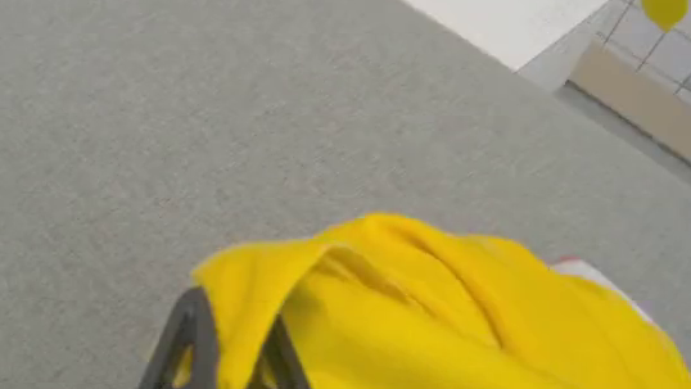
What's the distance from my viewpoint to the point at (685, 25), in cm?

Maybe 77.9 centimeters.

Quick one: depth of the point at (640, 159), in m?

About 0.345 meters from the camera.

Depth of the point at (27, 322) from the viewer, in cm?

22.4 centimeters, roughly.

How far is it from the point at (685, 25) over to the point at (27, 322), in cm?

About 76.7 centimeters.

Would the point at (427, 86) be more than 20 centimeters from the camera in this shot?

Yep

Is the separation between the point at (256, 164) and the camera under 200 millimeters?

Nope

